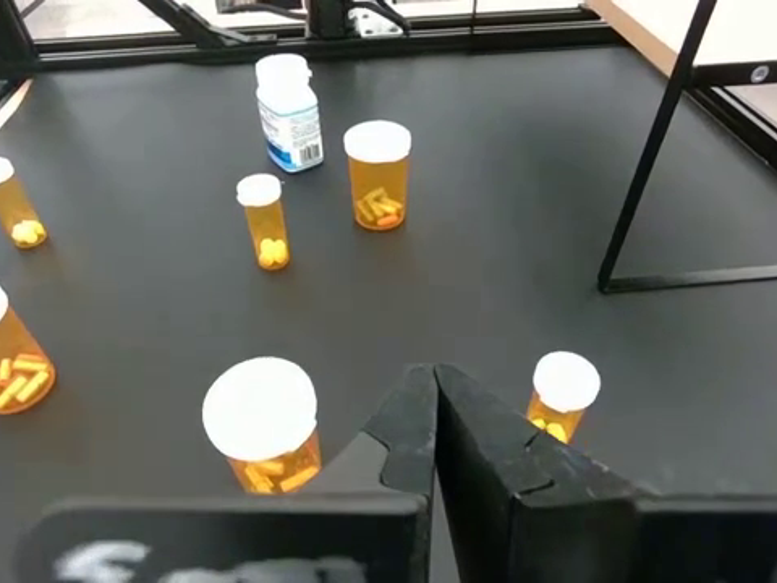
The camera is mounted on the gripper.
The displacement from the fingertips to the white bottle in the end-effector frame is 3.2 inches left, 2.0 inches up and 13.3 inches forward.
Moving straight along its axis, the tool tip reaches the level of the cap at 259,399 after 3.6 inches.
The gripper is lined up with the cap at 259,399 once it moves 2.4 inches left and 2.4 inches down.
